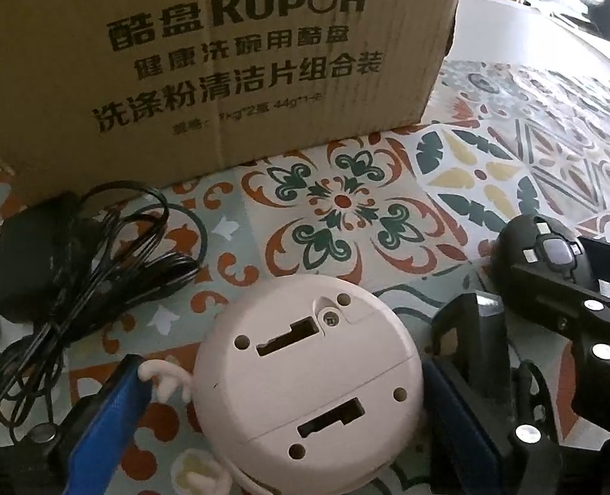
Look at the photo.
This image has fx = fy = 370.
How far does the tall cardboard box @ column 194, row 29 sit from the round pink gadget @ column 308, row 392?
12.9 cm

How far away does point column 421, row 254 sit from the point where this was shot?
16.2 cm

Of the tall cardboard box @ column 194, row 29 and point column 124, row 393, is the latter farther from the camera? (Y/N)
N

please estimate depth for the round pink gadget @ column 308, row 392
9.3 cm

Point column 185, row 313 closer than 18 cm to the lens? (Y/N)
Y

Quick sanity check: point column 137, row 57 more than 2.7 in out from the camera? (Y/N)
Y

